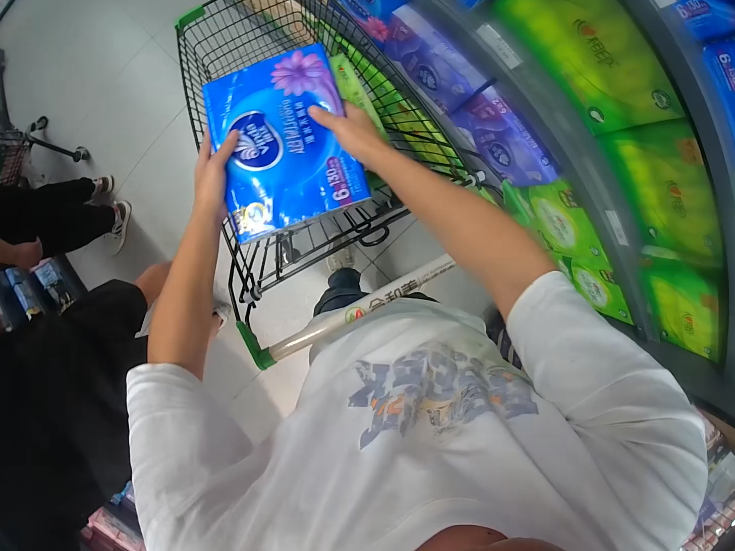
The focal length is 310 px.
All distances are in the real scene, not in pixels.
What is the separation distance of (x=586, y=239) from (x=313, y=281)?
3.447 ft

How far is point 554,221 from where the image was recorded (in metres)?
0.737

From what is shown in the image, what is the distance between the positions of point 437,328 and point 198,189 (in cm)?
36.2

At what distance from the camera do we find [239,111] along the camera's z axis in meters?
0.375

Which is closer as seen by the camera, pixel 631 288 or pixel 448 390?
pixel 448 390

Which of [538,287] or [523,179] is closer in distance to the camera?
[538,287]

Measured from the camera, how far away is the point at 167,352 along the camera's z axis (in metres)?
0.283

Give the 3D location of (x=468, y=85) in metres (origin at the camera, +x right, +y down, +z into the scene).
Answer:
(0.212, -0.408, 0.549)

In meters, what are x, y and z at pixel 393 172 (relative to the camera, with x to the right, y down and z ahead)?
(0.030, -0.122, 0.354)

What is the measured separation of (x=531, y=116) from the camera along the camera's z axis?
0.518 m

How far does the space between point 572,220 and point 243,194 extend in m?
0.744

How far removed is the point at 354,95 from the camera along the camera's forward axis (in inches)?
23.34

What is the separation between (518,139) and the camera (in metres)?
0.583

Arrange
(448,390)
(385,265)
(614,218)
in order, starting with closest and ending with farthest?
1. (448,390)
2. (614,218)
3. (385,265)

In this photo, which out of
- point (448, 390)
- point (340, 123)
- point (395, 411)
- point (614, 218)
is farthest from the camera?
point (614, 218)

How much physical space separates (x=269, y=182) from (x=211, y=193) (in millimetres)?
83

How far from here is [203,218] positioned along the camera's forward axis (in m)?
0.347

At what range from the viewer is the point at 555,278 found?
234 mm

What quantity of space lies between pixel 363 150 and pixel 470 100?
1.374ft

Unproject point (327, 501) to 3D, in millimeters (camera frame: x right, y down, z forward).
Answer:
(-29, 153, 168)

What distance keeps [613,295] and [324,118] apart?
2.898 feet

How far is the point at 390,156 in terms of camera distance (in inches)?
13.97

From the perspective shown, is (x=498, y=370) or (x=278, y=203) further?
(x=278, y=203)
